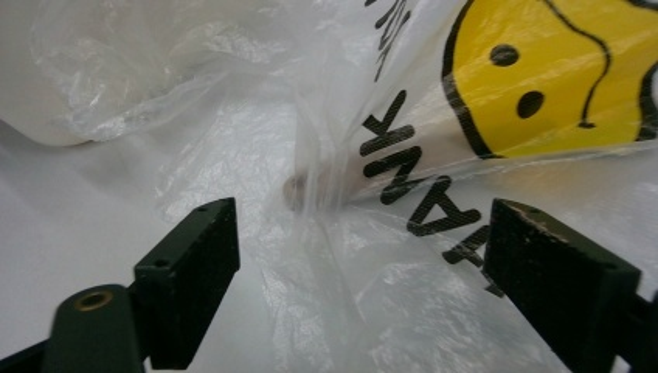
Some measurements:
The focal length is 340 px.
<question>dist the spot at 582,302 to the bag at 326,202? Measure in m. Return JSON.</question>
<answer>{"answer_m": 0.109}</answer>
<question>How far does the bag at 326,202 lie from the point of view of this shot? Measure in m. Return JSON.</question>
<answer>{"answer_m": 0.161}</answer>
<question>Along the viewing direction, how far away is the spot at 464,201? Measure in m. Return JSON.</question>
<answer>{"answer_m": 0.153}</answer>
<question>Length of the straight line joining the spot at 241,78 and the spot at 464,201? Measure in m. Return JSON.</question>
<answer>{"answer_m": 0.150}</answer>
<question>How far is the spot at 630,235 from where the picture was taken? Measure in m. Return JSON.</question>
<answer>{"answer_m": 0.140}</answer>
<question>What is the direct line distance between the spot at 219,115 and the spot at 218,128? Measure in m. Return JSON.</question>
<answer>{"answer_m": 0.009}</answer>
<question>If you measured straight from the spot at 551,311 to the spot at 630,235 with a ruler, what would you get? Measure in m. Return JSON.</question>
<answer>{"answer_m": 0.102}</answer>
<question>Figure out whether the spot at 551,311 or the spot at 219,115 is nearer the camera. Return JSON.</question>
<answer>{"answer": "spot at 551,311"}</answer>
